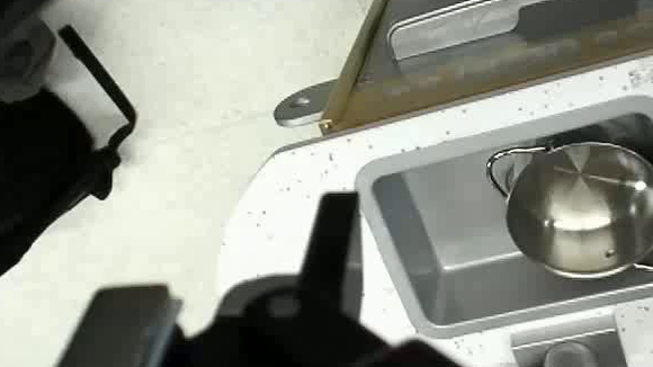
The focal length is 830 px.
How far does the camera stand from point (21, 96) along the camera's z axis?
1221mm

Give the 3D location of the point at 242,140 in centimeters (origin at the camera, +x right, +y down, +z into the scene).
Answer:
(-13.5, -7.4, 140.5)

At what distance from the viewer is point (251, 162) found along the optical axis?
142.5 cm

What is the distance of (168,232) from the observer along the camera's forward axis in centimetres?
153.9

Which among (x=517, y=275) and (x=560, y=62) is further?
(x=517, y=275)

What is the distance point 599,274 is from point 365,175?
211 mm

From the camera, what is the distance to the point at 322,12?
125.4 centimetres

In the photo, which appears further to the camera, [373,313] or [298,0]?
[298,0]

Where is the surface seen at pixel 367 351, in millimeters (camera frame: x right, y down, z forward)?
(6, 22, 111)

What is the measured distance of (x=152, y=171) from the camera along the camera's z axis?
4.837 ft

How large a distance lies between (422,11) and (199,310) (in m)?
0.993

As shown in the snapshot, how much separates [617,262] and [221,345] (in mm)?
606

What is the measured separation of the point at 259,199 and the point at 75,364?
0.602 metres

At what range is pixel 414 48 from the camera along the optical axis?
75.6cm

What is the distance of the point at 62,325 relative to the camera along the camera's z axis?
1.707 m

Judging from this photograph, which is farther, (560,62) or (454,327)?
(454,327)

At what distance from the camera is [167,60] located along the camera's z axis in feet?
4.440

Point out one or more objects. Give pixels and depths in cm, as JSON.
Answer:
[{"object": "sink", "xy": [466, 277], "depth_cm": 75.6}]
